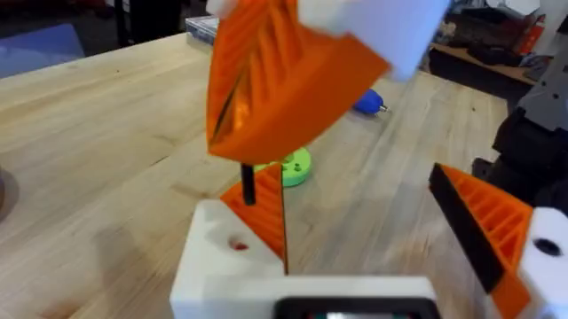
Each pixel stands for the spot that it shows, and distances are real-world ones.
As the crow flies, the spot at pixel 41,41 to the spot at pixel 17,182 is 1.331 metres.
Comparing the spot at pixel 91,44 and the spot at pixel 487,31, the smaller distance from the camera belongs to the spot at pixel 487,31.
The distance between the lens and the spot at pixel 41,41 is 1.341 metres.
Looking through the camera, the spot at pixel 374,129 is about 0.587 metres away.
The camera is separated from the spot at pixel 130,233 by 0.324 metres.
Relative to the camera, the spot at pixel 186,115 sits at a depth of 0.512 metres.
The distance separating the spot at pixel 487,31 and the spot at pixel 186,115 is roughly 1.841 metres.
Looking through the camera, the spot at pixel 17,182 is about 0.349 metres away.
